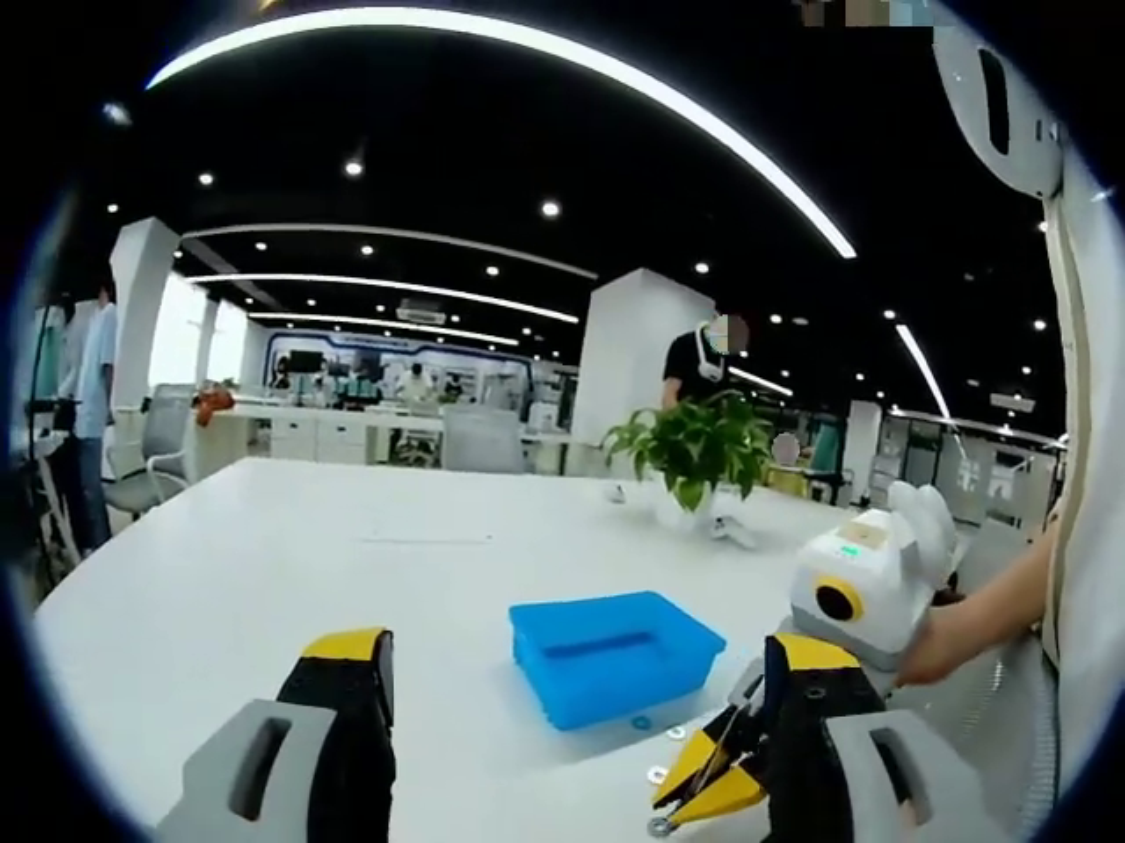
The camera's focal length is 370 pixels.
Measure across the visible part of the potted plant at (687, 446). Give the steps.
True size ≈ 26.2 cm
Endpoints: (678, 405), (703, 518)
Size in the image = √((703 − 678)² + (518 − 405)²) = 116 px
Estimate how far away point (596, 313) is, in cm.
360.3
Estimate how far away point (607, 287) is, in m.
3.489
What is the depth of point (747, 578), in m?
0.572
